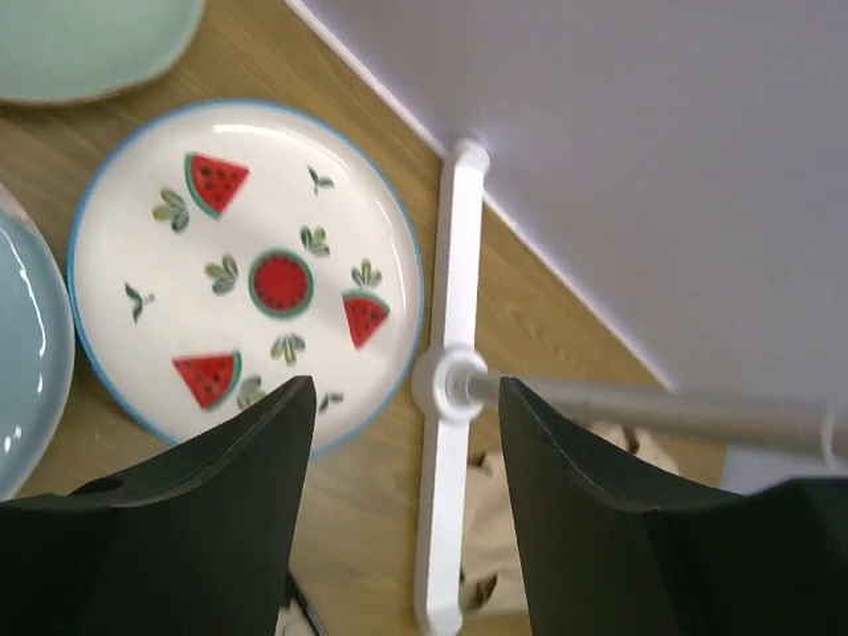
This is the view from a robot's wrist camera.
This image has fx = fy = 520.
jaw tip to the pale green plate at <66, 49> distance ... 245 millimeters
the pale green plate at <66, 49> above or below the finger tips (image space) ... above
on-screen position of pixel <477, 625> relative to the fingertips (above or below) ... below
